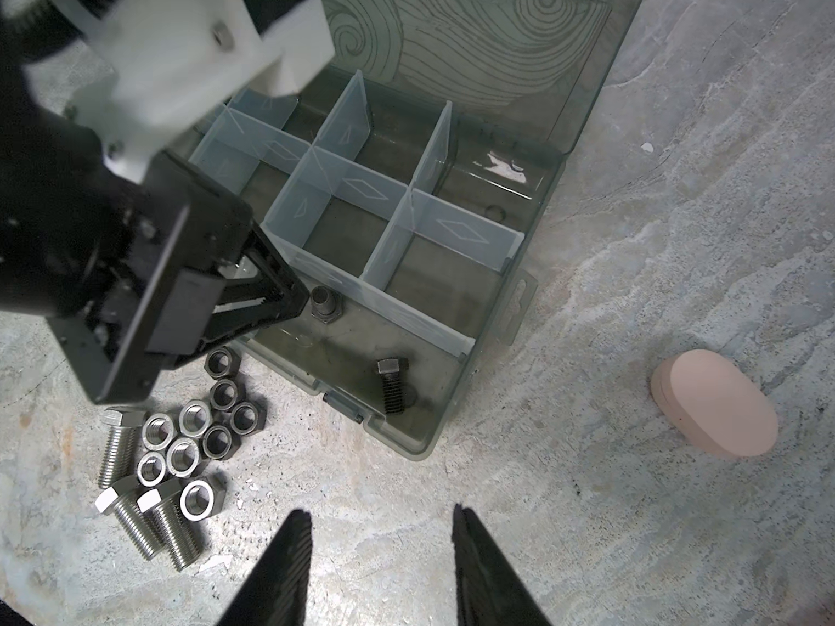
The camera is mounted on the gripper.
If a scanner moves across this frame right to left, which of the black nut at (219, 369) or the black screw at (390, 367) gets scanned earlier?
the black screw

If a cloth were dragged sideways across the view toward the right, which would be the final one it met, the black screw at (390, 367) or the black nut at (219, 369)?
the black screw

